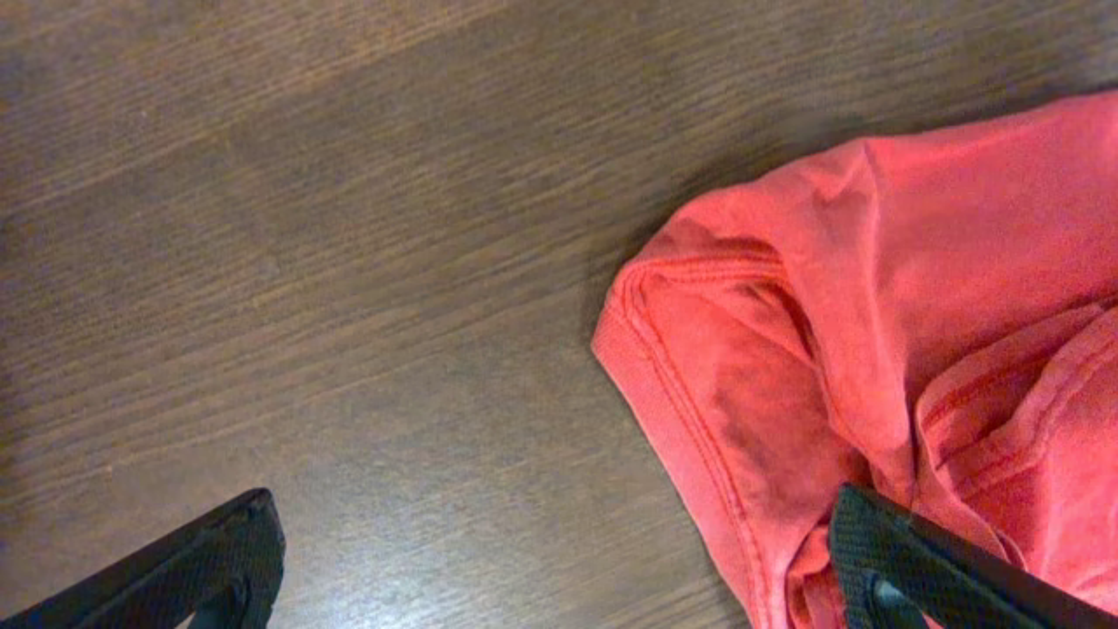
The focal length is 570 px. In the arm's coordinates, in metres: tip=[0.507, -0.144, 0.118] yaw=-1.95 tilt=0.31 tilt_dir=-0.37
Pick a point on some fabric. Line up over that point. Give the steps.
Fabric: pixel (860, 322)
Spot straight below the gripper: (558, 359)
Offset right in the image ≈ 0.106 m
Offset up in the image ≈ 0.017 m
Image right, in the arm's axes = (cos(yaw), sin(yaw)) = (cos(-1.95), sin(-1.95)) = (-0.370, -0.929)
Image up, in the arm's axes = (-sin(yaw), cos(yaw)) = (0.929, -0.370)
Move = offset right * image right + offset up * image up = 0.106 * (-0.370, -0.929) + 0.017 * (0.929, -0.370) = (-0.023, -0.105) m
New position = tip + move = (0.507, -0.144) + (-0.023, -0.105) = (0.484, -0.249) m
Length of the move = sqrt((-0.023)^2 + (-0.105)^2) = 0.107 m
Lined up to begin with (within 0.02 m)? 0.107 >= 0.02, so no
